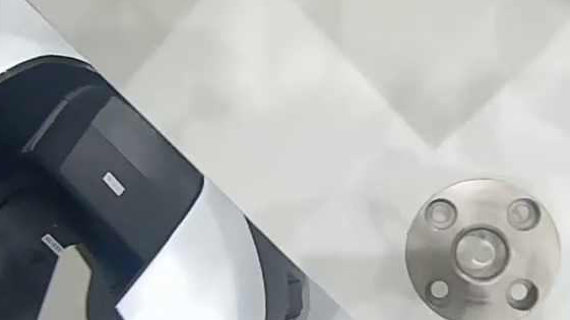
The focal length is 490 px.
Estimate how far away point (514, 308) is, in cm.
19.1
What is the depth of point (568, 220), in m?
0.195
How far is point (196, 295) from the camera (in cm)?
51.2
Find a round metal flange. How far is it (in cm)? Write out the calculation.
Location: (482, 244)
Endpoints: (417, 214), (546, 292)
Size in the image = sqrt((546 - 417)^2 + (292 - 214)^2) = 151 px
Real size ≈ 6.0 cm
Distance from the camera = focal length * real size / size in the image = 490 * 6.0 / 151 = 19.5 cm
